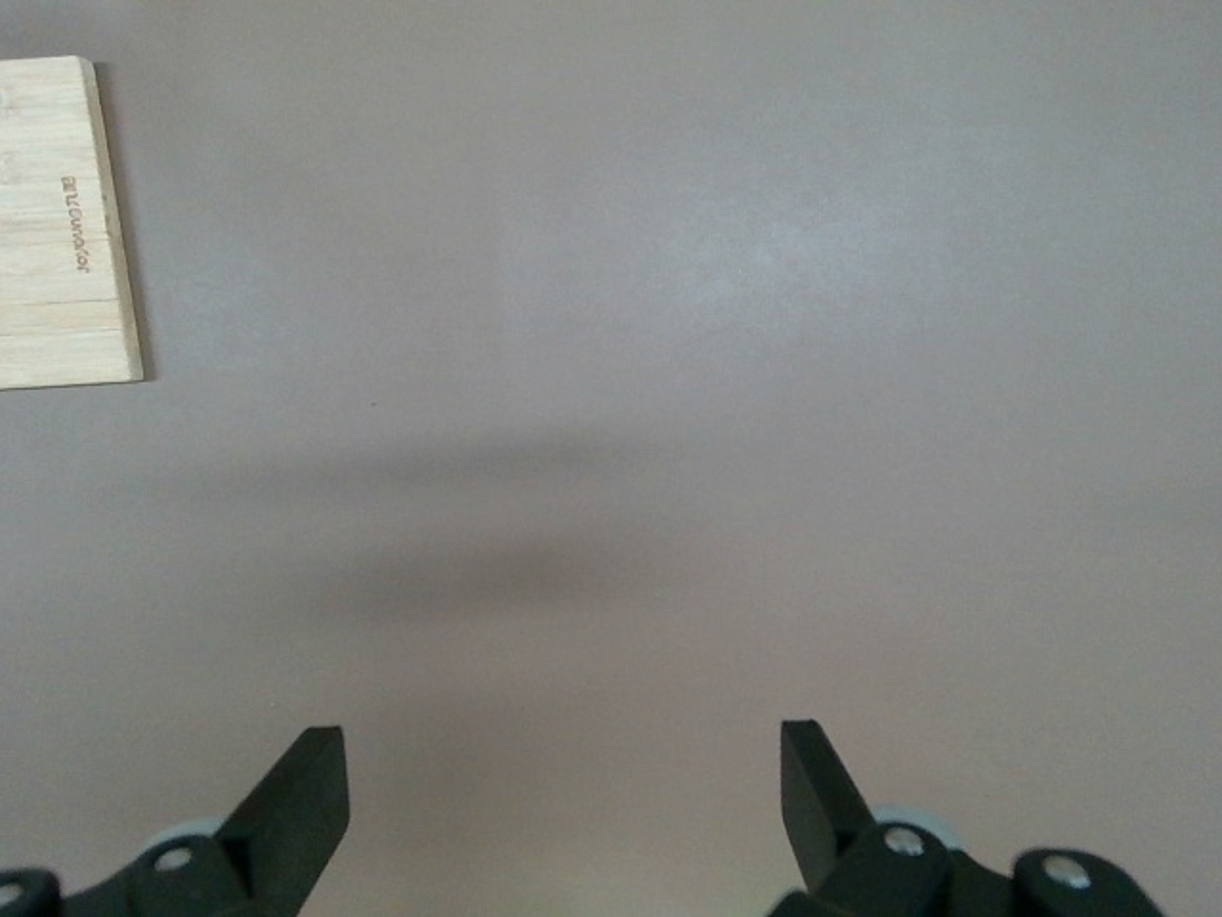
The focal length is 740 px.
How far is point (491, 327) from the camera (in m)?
0.568
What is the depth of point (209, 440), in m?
0.594
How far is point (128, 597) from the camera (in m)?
0.621
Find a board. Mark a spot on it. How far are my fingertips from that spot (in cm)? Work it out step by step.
Where the fingertips would meet: pixel (567, 730), depth ≈ 16.4 cm
Board: pixel (65, 287), depth ≈ 55.4 cm
Ahead = object depth - fingertip depth = 55.4 - 16.4 = 39.0 cm
Right of the fingertips ≈ -40.5 cm
Down from the fingertips ≈ -19.1 cm
Distance = √(ahead² + right² + down²) = √(39.0² + (-40.5)² + (-19.1)²) = 59.4 cm
